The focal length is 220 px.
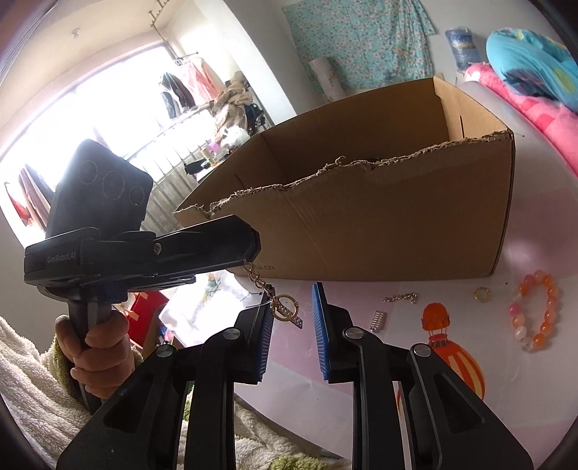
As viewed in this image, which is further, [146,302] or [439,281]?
[146,302]

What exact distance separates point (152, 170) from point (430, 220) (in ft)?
7.90

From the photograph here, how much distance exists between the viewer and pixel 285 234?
0.17 metres

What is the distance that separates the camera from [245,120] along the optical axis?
1712 mm

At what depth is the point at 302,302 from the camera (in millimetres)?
208

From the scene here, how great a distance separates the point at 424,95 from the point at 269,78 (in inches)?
65.23

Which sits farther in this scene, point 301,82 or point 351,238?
point 301,82

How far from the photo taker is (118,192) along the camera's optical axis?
0.13m

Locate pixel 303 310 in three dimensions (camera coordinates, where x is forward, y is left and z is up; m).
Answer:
(0.200, -0.007, -0.067)

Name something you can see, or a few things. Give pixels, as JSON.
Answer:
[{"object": "thin gold chain", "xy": [257, 277]}]

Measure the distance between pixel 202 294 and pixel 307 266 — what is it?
0.20m

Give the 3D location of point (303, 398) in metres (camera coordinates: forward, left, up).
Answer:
(0.135, -0.006, -0.119)

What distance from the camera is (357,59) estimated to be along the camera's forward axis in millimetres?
1383

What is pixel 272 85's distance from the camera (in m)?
1.44

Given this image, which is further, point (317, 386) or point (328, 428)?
point (317, 386)

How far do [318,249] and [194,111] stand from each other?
2.44m

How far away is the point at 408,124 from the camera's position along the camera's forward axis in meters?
0.24

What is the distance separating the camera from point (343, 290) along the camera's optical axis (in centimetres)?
19.0
